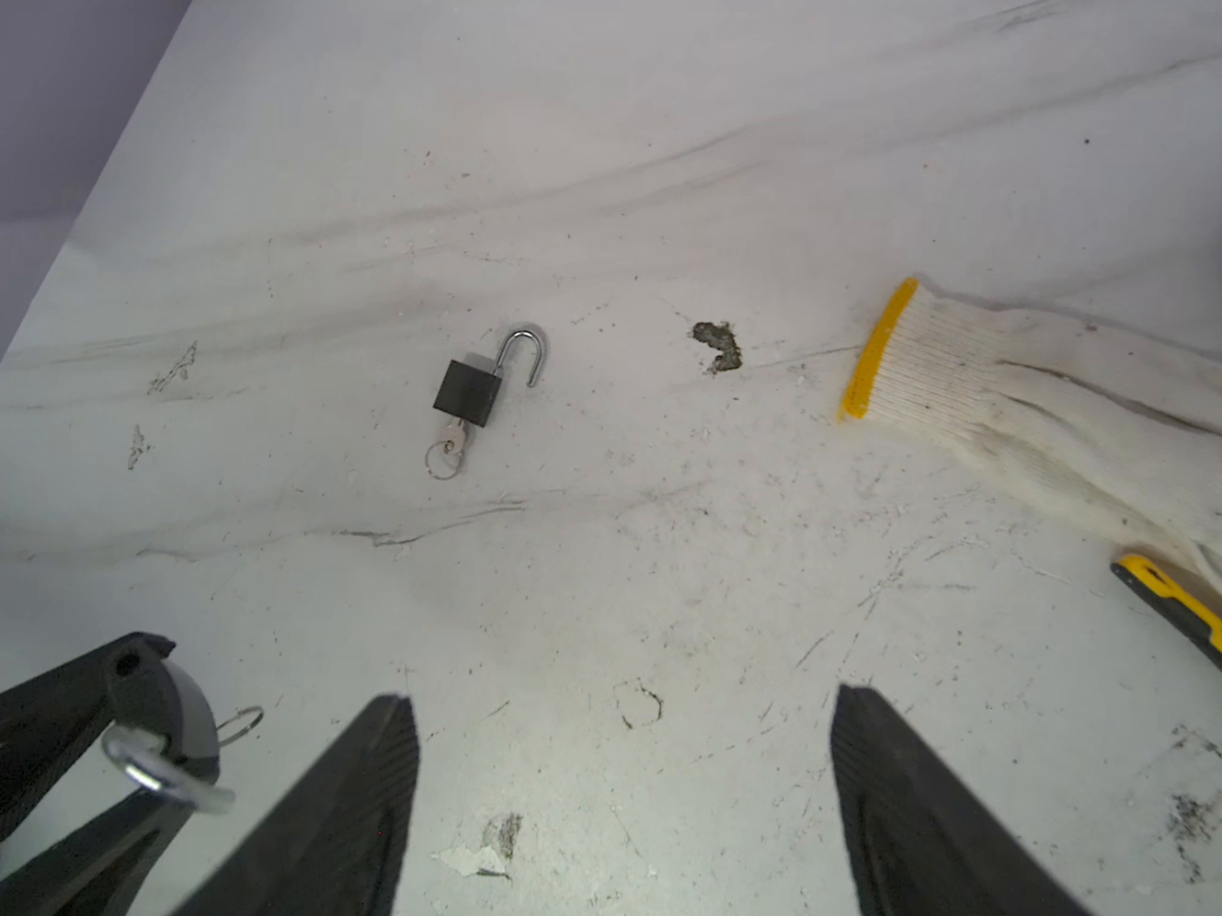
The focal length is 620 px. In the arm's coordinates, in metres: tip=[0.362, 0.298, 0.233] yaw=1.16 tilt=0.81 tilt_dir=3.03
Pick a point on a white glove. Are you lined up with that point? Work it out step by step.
White glove: pixel (1054, 400)
Where the gripper would land if lowered vertically: (746, 624)
Gap right in the image ≈ 0.136 m
Gap up in the image ≈ 0.086 m
Image right, in the arm's axes = (cos(yaw), sin(yaw)) = (cos(1.16), sin(1.16)) = (0.399, 0.917)
Image up, in the arm's axes = (-sin(yaw), cos(yaw)) = (-0.917, 0.399)
Move = gap right × image right + gap up × image up = 0.136 × (0.399, 0.917) + 0.086 × (-0.917, 0.399) = (-0.025, 0.159) m
Goal = tip + move = (0.362, 0.298) + (-0.025, 0.159) = (0.337, 0.457) m
Distance to move = √((-0.025)² + 0.159²) = 0.161 m
Lined up (within 0.02 m)? 0.161 ≥ 0.02, so no
